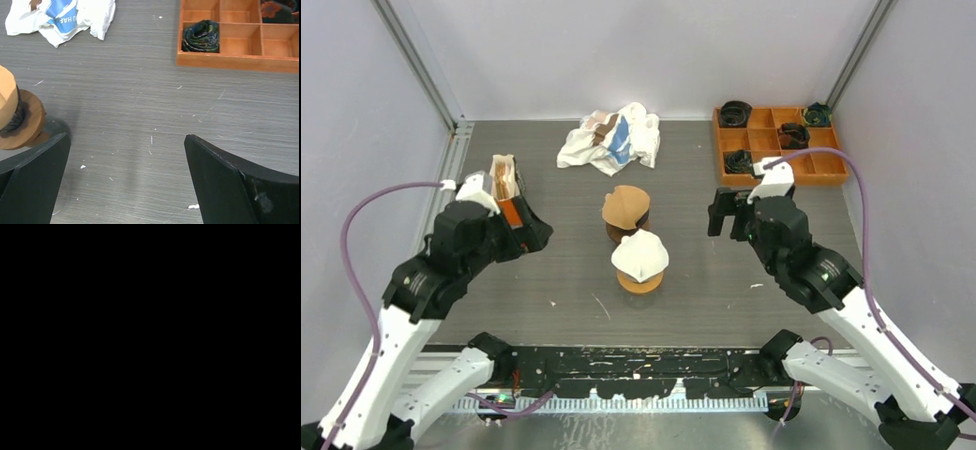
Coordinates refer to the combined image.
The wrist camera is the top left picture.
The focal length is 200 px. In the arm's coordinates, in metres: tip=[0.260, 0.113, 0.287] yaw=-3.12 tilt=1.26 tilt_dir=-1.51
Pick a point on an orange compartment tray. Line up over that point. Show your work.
Orange compartment tray: at (252, 63)
Going straight down, the gripper lands at: (144, 175)
Offset right in the picture ≈ 0.238 m
Offset up in the picture ≈ 0.222 m
Picture right, in the arm's axes = (cos(yaw), sin(yaw)) = (cos(-3.12), sin(-3.12)) = (-1.000, -0.022)
Picture up, in the arm's axes = (-sin(yaw), cos(yaw)) = (0.022, -1.000)
Move = offset right × picture right + offset up × picture up = 0.238 × (-1.000, -0.022) + 0.222 × (0.022, -1.000) = (-0.233, -0.227) m
Goal = tip + move = (0.260, 0.113) + (-0.233, -0.227) = (0.027, -0.114) m
Distance to move = √((-0.233)² + (-0.227)²) = 0.325 m
Lined up already (within 0.02 m)? 0.325 ≥ 0.02, so no
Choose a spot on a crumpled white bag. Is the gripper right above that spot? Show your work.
Crumpled white bag: at (60, 19)
Going straight down, the gripper lands at: (144, 175)
Offset right in the picture ≈ -0.187 m
Offset up in the picture ≈ 0.358 m
Picture right, in the arm's axes = (cos(yaw), sin(yaw)) = (cos(-3.12), sin(-3.12)) = (-1.000, -0.022)
Picture up, in the arm's axes = (-sin(yaw), cos(yaw)) = (0.022, -1.000)
Move = offset right × picture right + offset up × picture up = -0.187 × (-1.000, -0.022) + 0.358 × (0.022, -1.000) = (0.195, -0.354) m
Goal = tip + move = (0.260, 0.113) + (0.195, -0.354) = (0.455, -0.241) m
Distance to move = √(0.195² + (-0.354)²) = 0.404 m
Lined up (within 0.02 m)? 0.404 ≥ 0.02, so no
